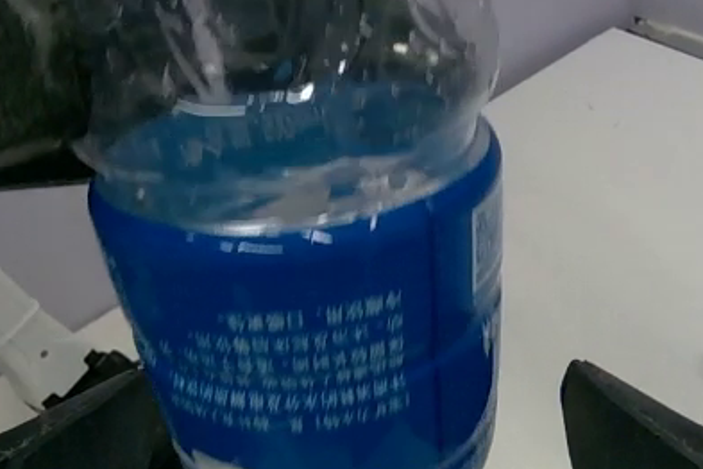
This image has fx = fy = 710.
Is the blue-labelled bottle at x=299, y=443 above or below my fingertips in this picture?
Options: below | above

below

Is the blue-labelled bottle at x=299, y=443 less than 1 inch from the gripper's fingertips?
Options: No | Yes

No

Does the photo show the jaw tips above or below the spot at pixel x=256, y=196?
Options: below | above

below

